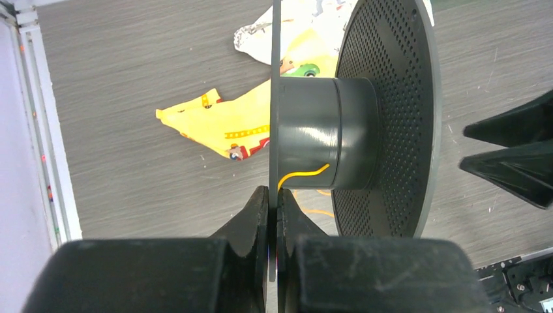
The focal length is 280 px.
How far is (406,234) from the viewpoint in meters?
0.13

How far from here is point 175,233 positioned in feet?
1.68

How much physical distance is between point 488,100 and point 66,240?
85.0 centimetres

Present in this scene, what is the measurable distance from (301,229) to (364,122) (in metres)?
0.10

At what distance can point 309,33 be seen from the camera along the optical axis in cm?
52.4

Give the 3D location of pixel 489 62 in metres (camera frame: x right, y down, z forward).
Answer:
(0.431, -0.193, 0.564)

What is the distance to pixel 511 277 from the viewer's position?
514 mm

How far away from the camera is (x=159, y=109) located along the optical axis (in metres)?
0.53

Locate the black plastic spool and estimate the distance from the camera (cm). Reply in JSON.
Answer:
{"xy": [321, 130], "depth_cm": 16.6}

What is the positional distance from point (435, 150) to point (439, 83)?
0.088ft

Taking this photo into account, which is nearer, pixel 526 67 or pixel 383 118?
pixel 383 118

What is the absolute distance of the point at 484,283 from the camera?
51.9 cm

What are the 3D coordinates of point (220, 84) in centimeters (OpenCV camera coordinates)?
(-10.7, -14.2, 54.1)

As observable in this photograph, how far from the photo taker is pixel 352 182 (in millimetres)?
177

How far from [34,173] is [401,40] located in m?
0.67

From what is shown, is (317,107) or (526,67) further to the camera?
(526,67)

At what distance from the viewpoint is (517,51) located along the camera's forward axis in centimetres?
56.8

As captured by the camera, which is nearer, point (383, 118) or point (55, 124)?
point (383, 118)
